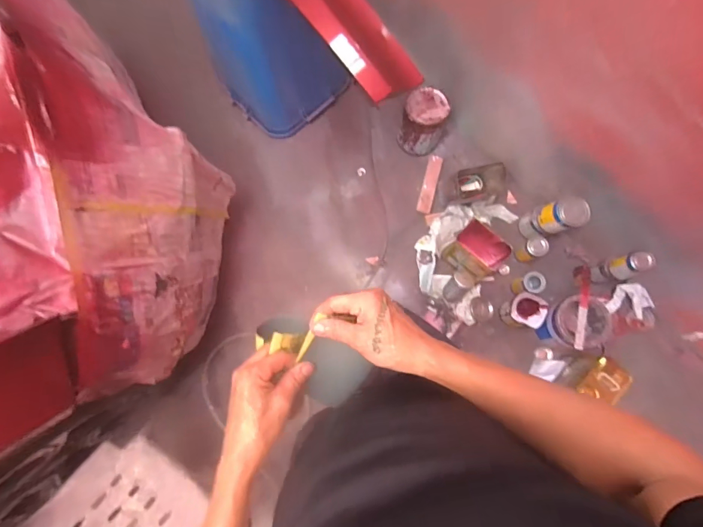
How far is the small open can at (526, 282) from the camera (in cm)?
138.9
